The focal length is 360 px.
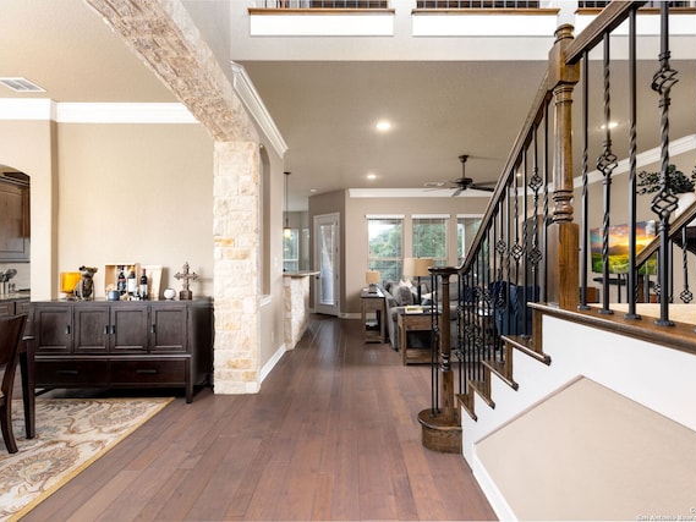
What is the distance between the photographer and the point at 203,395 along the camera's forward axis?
3.43 m

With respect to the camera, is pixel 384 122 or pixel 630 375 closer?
pixel 630 375

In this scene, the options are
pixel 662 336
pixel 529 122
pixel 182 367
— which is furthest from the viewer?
pixel 182 367

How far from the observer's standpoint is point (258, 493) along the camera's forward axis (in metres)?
1.96

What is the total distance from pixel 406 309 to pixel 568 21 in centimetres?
339

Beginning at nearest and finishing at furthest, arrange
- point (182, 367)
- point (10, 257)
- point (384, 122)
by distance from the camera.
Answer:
1. point (182, 367)
2. point (384, 122)
3. point (10, 257)

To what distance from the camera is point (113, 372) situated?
330cm

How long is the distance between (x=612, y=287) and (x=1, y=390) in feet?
27.9

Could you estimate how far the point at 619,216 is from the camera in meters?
6.24

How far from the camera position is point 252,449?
95.0 inches

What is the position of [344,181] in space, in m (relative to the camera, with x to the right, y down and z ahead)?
(-0.07, -1.66, 7.50)

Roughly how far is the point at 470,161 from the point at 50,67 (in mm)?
5414

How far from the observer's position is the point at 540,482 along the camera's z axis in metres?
1.50

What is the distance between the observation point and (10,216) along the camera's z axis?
5332 mm

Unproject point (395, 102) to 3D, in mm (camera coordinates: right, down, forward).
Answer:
(494, -1640, 3706)

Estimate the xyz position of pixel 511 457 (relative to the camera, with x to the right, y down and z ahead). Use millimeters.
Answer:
(793, 952, 1734)

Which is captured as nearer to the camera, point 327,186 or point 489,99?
point 489,99

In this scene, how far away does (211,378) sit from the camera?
3697mm

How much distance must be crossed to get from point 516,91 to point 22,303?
6.82 metres

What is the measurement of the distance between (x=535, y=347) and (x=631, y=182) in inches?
26.9

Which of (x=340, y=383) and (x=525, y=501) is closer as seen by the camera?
(x=525, y=501)

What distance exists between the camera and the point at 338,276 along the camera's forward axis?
8548 mm

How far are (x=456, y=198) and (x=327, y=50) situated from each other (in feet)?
19.7
